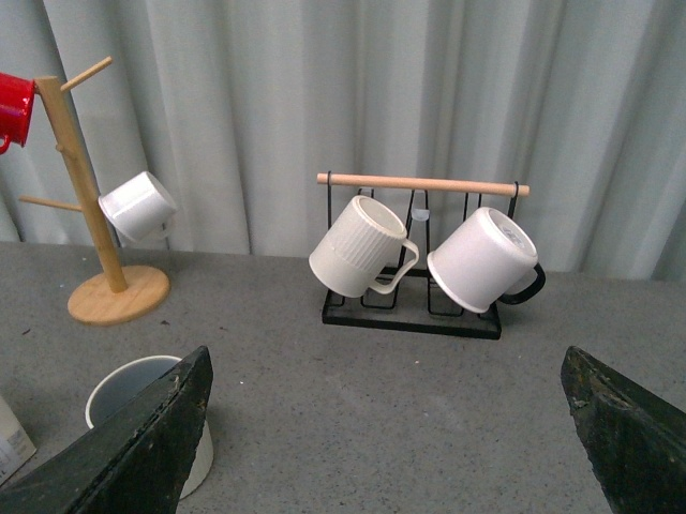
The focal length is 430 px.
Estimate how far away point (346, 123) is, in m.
0.586
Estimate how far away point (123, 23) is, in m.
0.549
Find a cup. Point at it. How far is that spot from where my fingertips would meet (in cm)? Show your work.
Where the fingertips would meet: at (377, 358), depth ≈ 10.0 cm
Cup: at (368, 236), depth ≈ 46.1 cm
Ahead = object depth - fingertip depth = 46.1 - 10.0 = 36.1 cm
Right of the fingertips ≈ 1.8 cm
Down from the fingertips ≈ -5.1 cm
Distance = sqrt(ahead^2 + right^2 + down^2) = sqrt(36.1^2 + 1.8^2 + (-5.1)^2) = 36.5 cm
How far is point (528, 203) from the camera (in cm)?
65.1
